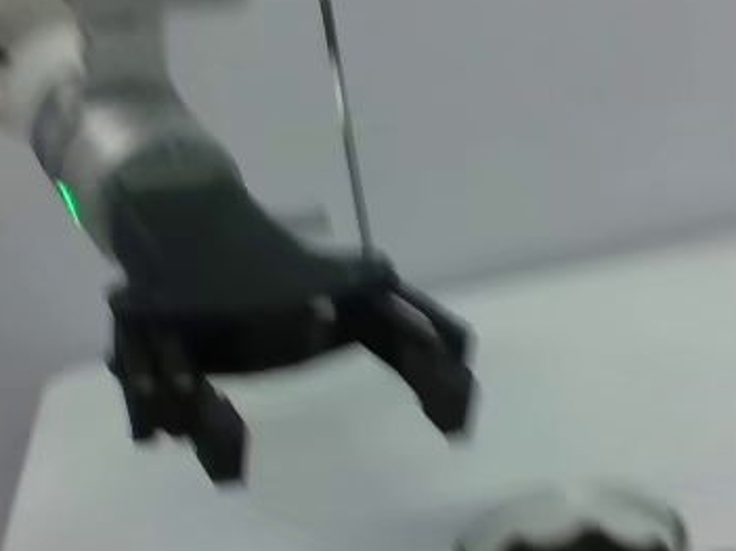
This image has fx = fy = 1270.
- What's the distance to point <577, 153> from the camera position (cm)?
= 86.5
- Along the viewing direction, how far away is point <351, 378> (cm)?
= 68.8
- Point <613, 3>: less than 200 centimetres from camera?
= Yep.
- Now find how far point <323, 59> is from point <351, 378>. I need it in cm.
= 24.9
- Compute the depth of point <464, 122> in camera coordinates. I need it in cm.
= 85.5
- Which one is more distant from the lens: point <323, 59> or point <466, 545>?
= point <323, 59>
